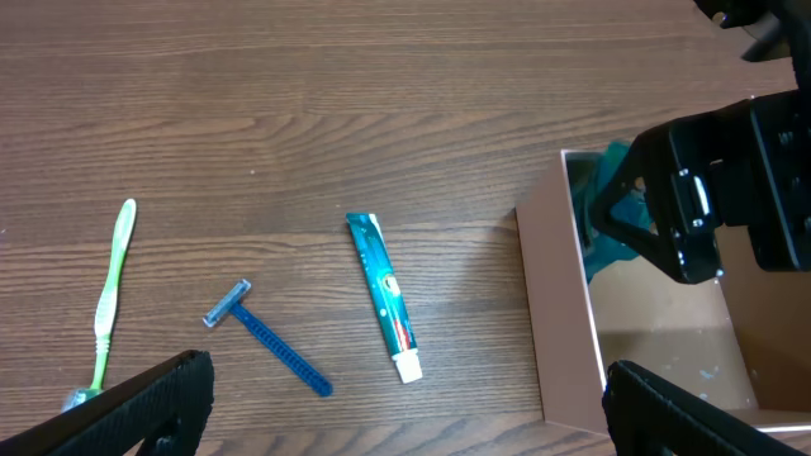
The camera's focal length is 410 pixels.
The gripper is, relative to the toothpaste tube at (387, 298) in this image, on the right.
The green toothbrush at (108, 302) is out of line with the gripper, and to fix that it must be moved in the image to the right.
